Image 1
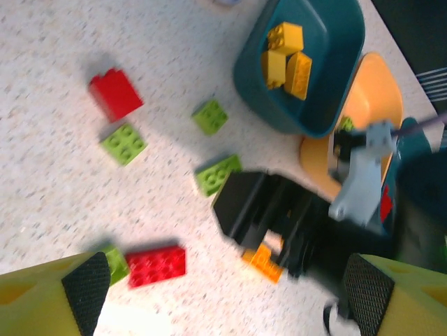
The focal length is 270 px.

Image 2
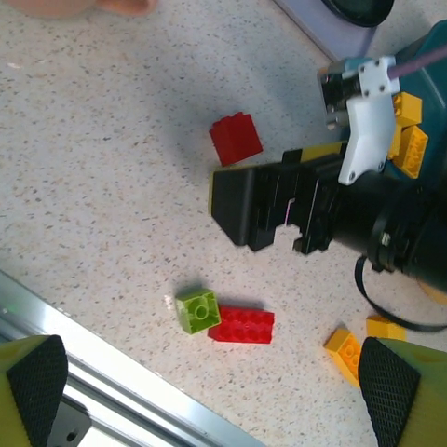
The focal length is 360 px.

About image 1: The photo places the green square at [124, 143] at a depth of 10.5 inches.
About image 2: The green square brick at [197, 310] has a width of 1.4 inches.
